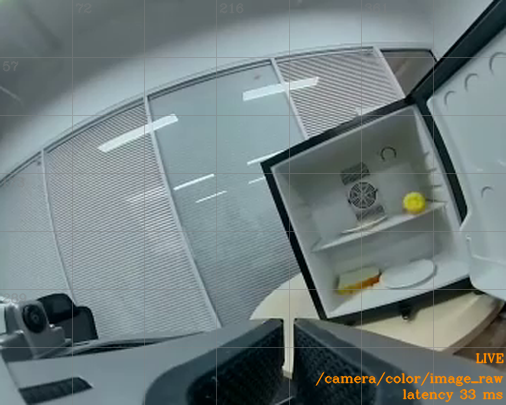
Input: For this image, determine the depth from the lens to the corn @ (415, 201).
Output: 1.3 ft
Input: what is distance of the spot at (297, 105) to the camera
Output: 5.6 ft
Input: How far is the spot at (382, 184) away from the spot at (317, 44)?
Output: 6.2 ft
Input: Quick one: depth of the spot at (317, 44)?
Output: 5.9 ft
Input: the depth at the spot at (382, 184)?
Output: 2.0 ft
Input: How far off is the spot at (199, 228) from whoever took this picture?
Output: 5.1 ft
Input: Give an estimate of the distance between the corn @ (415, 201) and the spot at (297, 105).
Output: 5.0 ft
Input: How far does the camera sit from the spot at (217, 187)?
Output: 5.2 ft
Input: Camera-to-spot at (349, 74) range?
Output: 5.7 ft
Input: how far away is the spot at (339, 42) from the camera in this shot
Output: 5.9 ft
